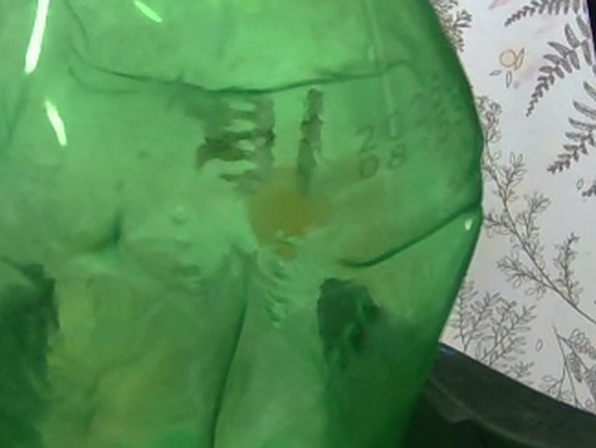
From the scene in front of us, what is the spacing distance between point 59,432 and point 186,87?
3.6 cm

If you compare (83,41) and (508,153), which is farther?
(508,153)

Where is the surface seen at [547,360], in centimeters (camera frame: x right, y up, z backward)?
(11.9, -6.6, -37.0)

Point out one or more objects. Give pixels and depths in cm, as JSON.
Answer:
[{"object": "green bottle", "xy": [171, 217], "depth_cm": 6.2}]

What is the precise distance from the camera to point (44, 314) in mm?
63

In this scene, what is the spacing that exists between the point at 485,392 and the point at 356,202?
0.116 feet

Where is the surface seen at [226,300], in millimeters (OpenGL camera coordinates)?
(-7, -7, -65)

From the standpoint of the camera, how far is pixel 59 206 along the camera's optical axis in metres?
0.061

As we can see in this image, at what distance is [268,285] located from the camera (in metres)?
0.066

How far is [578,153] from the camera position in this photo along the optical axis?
1.170ft

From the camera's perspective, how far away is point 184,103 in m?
0.060

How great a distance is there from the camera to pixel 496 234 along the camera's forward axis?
0.361 metres

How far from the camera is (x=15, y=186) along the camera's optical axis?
2.41 inches

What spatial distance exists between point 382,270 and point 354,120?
0.63 inches

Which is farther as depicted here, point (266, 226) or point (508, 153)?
point (508, 153)

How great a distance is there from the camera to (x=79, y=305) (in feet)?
0.206
